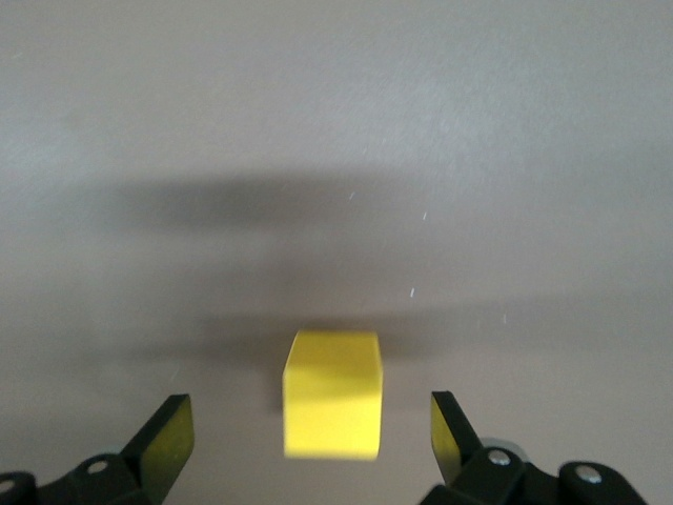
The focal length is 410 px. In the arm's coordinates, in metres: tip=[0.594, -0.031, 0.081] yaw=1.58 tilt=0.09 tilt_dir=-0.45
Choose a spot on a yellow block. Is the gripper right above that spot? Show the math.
Yellow block: at (332, 408)
Going straight down, the gripper lands at: (326, 322)
Offset right in the image ≈ 0.006 m
Offset up in the image ≈ -0.027 m
Image right, in the arm's axes = (cos(yaw), sin(yaw)) = (cos(1.58), sin(1.58)) = (-0.009, 1.000)
Image up, in the arm's axes = (-sin(yaw), cos(yaw)) = (-1.000, -0.009)
Move = offset right · image right + offset up · image up = 0.006 · (-0.009, 1.000) + (-0.027) · (-1.000, -0.009) = (0.027, 0.006) m
New position = tip + move = (0.594, -0.031) + (0.027, 0.006) = (0.621, -0.025) m
Distance to move = √(0.027² + 0.006²) = 0.028 m
Lined up (within 0.02 m)? 0.028 ≥ 0.02, so no
